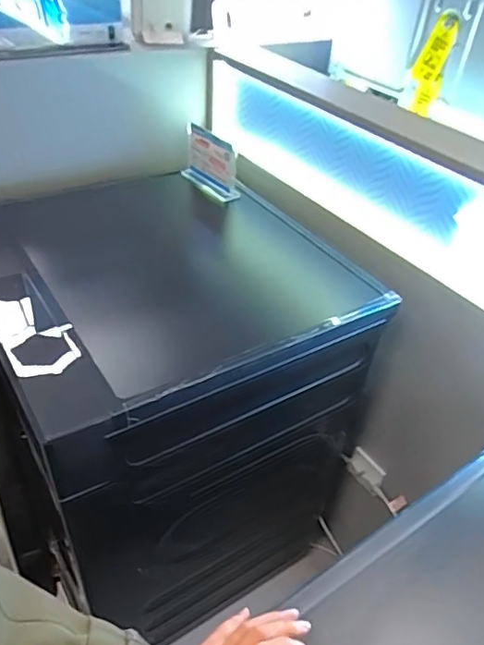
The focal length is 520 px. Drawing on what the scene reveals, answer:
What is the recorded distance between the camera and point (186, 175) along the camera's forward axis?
1129mm

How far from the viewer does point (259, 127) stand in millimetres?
1165

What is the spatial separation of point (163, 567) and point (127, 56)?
108.4cm

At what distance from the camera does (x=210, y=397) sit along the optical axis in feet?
2.230

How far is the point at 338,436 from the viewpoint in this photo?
110.9cm

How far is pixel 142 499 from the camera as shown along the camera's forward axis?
2.451 feet

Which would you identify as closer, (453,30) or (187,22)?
(453,30)

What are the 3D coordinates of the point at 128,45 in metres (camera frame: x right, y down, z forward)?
(-0.253, -0.615, 1.181)

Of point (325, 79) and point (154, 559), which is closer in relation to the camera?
point (154, 559)

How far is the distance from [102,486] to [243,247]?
68.4 centimetres

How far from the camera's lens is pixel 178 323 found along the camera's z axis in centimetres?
130.2

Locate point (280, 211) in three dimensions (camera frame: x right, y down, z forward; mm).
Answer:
(80, -233, 1101)

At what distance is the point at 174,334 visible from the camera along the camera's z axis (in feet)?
4.343

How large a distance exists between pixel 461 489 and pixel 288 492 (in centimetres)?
53.6

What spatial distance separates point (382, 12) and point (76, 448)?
3.757 ft

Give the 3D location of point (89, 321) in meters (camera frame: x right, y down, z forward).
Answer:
(-0.373, -0.002, 1.261)

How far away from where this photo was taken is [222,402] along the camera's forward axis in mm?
729

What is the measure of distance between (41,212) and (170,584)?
2.548 feet

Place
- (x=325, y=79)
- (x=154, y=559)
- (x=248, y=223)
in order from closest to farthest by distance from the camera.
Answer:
1. (x=154, y=559)
2. (x=248, y=223)
3. (x=325, y=79)

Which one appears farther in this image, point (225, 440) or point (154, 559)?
point (154, 559)

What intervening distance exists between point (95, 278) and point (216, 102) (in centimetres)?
48.4

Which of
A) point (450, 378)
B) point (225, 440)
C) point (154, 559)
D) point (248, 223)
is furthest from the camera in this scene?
point (248, 223)

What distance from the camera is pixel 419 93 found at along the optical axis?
1.062 m
